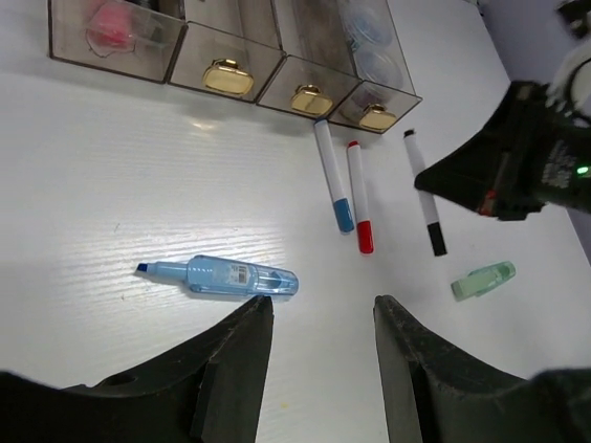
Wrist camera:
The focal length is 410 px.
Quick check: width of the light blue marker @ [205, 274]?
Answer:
1.0 in
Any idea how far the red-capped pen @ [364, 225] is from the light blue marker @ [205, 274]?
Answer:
6.5 in
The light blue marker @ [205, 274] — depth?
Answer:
11.3 in
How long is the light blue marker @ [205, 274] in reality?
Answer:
4.6 in
